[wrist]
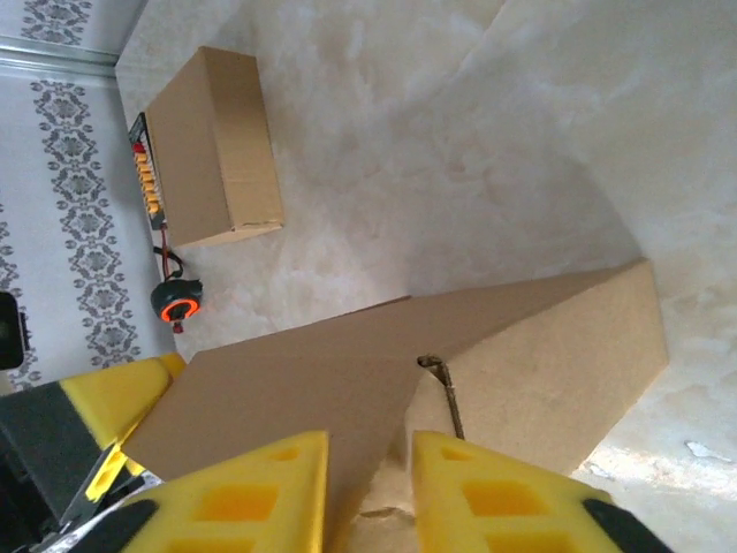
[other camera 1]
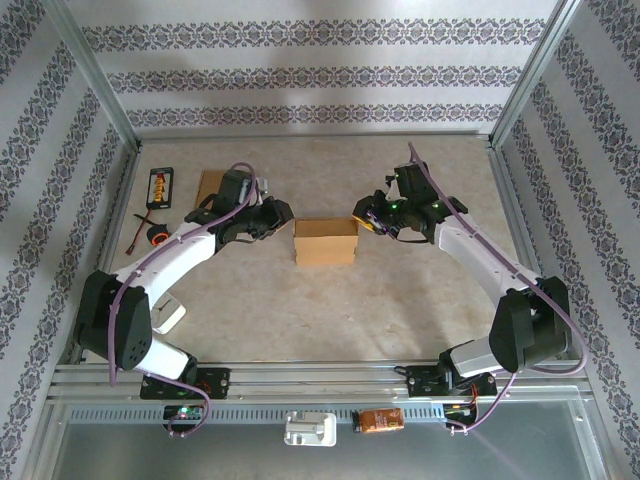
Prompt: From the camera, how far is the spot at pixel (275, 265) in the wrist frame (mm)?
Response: 439 millimetres

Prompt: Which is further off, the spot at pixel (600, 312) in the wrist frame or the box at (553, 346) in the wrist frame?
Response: the spot at pixel (600, 312) in the wrist frame

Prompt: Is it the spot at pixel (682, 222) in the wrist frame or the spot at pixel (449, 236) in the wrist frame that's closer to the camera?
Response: the spot at pixel (682, 222) in the wrist frame

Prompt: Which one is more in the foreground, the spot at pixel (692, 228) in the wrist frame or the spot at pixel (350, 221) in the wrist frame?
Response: the spot at pixel (692, 228) in the wrist frame

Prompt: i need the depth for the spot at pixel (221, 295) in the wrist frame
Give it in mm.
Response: 540 millimetres

